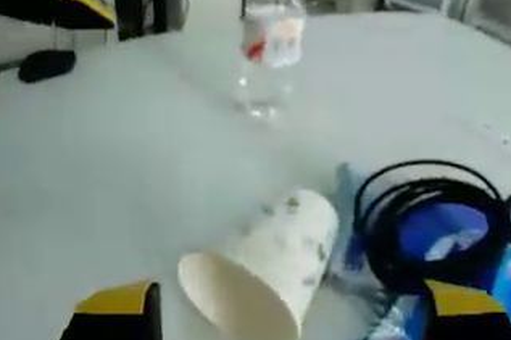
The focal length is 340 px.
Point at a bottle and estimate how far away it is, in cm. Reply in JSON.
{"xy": [274, 4], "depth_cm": 29.7}
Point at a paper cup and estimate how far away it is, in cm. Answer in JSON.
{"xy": [253, 286], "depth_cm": 14.6}
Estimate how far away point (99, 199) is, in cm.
24.3
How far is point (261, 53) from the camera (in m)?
0.316
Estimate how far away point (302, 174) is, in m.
0.293
